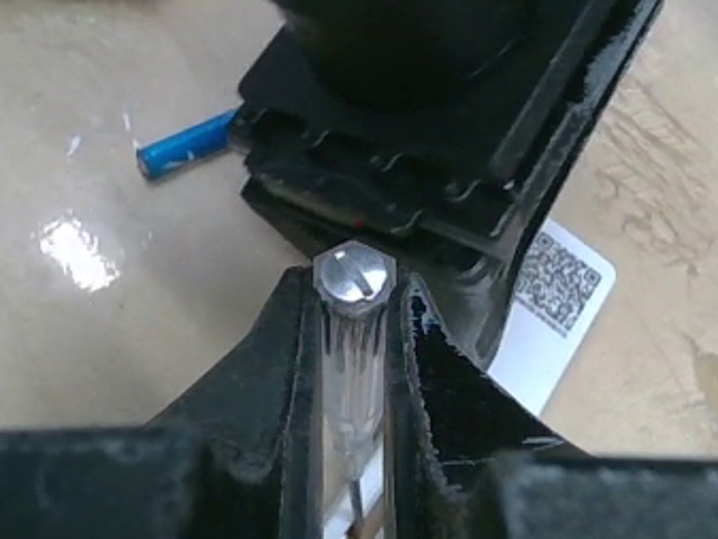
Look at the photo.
Determine whether the spot at (710, 186) is positioned at a distance of less than 0.13 meters from the camera.
=> No
Does the spot at (9, 88) fall at a range of less than 0.4 meters from the camera?
=> Yes
I'd like the distance from the camera to the spot at (365, 365).
=> 0.151 meters
